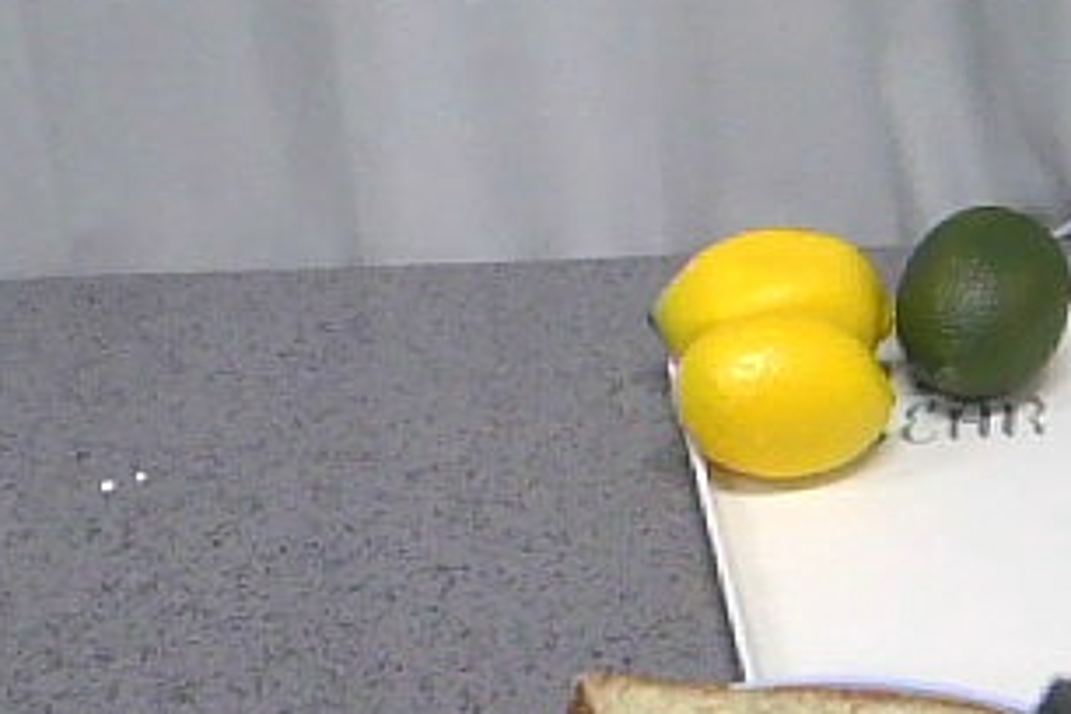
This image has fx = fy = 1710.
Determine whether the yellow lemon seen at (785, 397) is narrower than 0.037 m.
No.
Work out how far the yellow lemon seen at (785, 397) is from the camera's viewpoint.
58.5 cm.
